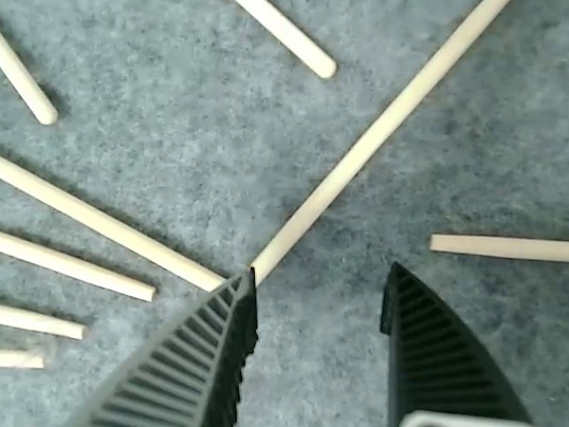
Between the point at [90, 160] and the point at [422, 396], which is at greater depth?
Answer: point at [90, 160]
